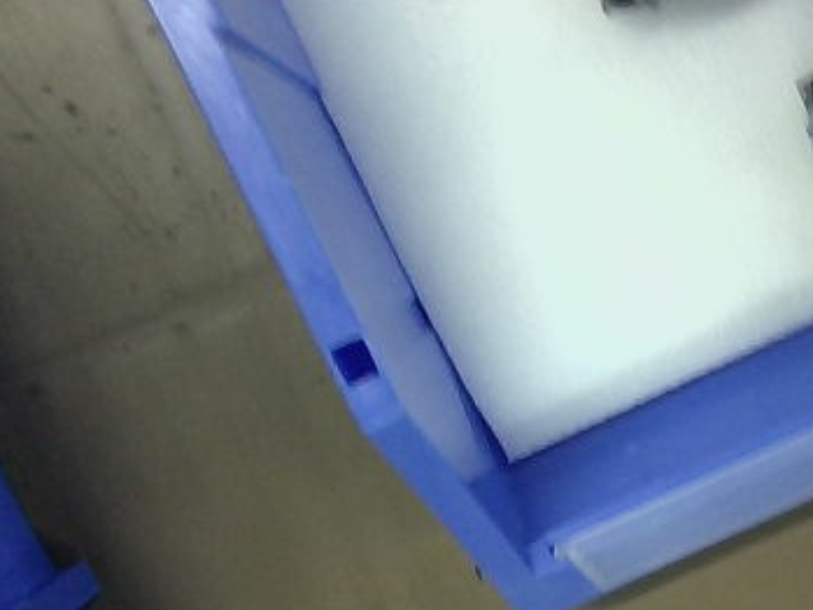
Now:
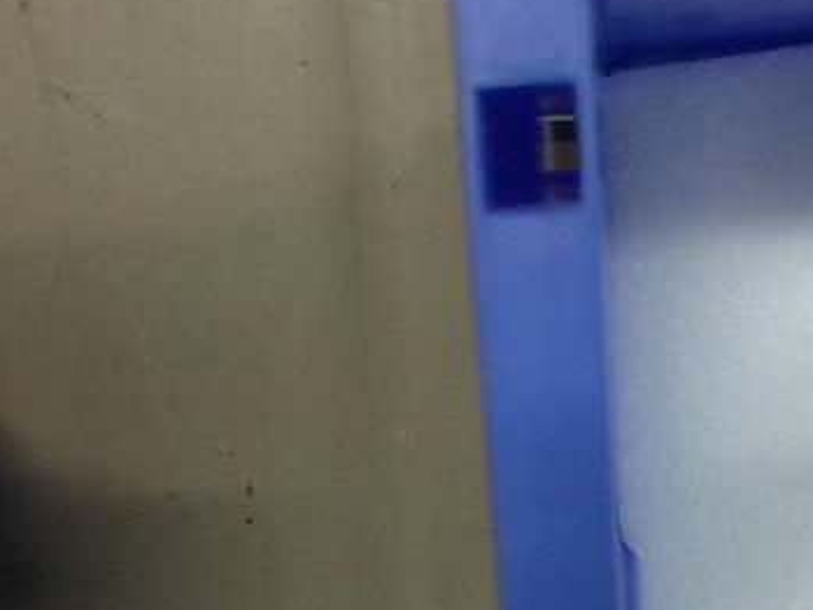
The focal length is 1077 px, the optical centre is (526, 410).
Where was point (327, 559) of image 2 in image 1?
[137, 135]
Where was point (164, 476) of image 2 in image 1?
[16, 120]
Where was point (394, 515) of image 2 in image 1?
[166, 85]
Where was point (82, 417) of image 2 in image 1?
out of view
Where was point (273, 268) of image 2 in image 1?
out of view
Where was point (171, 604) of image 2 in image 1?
[53, 209]
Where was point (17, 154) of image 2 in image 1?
out of view
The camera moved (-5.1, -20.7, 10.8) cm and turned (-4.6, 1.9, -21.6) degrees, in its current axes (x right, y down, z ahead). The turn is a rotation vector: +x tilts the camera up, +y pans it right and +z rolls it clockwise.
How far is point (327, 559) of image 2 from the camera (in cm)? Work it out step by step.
In image 1: (137, 135)
Lens distortion: small
Corrected for the turn = (137, 135) rotated by (4.6, -1.9, 21.6) degrees = (236, -98)
Parallax in y = -98 - 559 = -657 px
Pixels from centre = -98 - 410 = -508 px
Depth = (focal length * move down - pixels from centre * move ahead) / parallax = (1077 * (-20.7) - (-508) * 10.8) / (-657) = (-22293.9 - (-5486.4)) / (-657) = -16807.5 / (-657) = 25.6 cm
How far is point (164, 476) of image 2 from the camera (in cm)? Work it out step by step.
In image 1: (16, 120)
Lens distortion: small
Corrected for the turn = (16, 120) rotated by (4.6, -1.9, 21.6) degrees = (122, -163)
Parallax in y = -163 - 476 = -639 px
Pixels from centre = -163 - 410 = -573 px
Depth = (focal length * move down - pixels from centre * move ahead) / parallax = (1077 * (-20.7) - (-573) * 10.8) / (-639) = (-22293.9 - (-6188.4)) / (-639) = -16105.5 / (-639) = 25.2 cm
